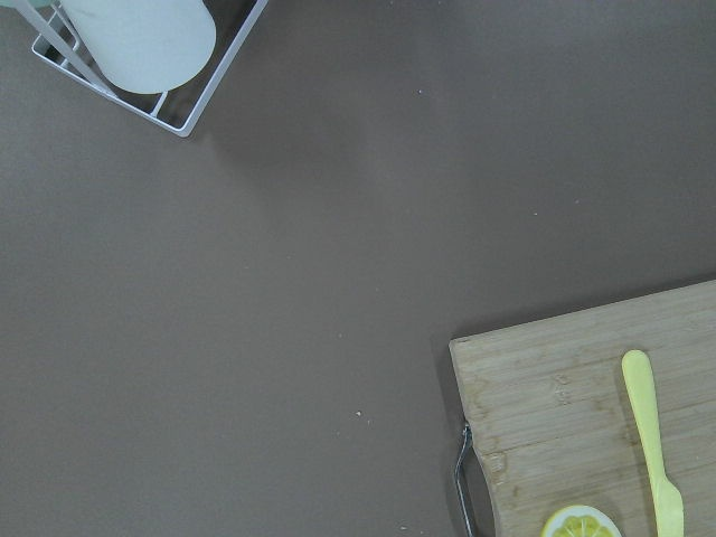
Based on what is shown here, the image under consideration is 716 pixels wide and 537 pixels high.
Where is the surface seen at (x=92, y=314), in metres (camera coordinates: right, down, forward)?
(-0.199, 0.032, 0.390)

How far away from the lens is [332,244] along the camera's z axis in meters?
0.40

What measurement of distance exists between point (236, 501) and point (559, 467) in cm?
23.8

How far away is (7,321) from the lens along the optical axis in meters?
0.39

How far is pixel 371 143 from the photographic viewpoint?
41.2 centimetres

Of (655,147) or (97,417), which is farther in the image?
(655,147)

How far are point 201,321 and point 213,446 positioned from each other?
93 millimetres

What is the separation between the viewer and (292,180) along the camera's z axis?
16.01 inches

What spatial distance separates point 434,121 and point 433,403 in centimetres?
22.2

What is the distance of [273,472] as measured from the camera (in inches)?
15.21

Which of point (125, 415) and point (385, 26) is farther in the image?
point (385, 26)

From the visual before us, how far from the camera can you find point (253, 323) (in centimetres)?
39.5

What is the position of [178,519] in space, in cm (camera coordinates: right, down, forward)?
(-13.2, 18.1, 38.0)

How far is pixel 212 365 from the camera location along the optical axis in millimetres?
391

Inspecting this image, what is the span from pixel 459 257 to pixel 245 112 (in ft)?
0.67

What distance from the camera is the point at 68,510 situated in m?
0.38

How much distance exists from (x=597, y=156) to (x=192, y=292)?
33.8 cm

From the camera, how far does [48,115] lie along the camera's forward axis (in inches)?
15.79

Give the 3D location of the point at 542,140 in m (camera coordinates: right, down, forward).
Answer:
(0.148, -0.106, 0.420)

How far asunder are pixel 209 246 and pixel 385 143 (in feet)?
0.52
